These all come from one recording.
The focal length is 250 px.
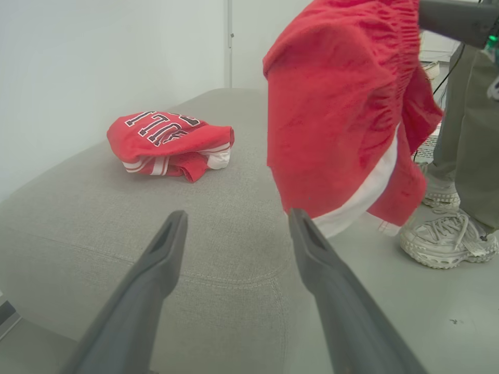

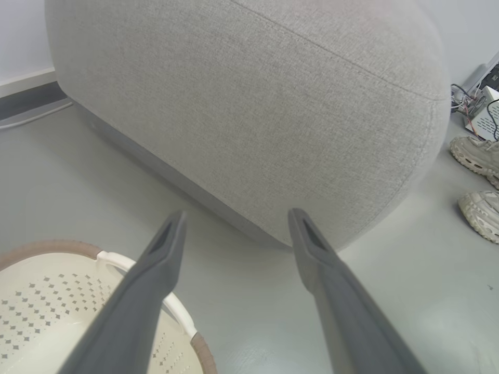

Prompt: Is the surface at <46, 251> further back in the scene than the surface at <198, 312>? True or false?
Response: false

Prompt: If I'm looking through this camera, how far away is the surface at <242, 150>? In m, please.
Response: about 0.288 m

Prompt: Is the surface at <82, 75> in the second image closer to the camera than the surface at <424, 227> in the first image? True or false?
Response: true

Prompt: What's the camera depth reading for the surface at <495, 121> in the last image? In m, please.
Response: about 1.006 m

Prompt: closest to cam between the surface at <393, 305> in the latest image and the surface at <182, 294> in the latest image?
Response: the surface at <182, 294> in the latest image

